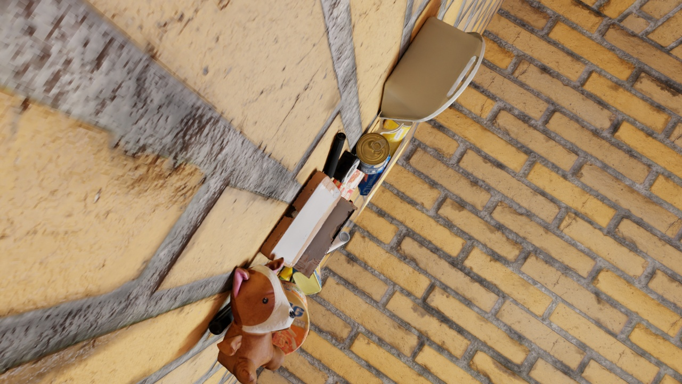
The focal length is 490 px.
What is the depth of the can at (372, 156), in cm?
114.1
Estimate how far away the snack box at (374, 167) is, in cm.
127.9
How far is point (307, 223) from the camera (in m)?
0.899
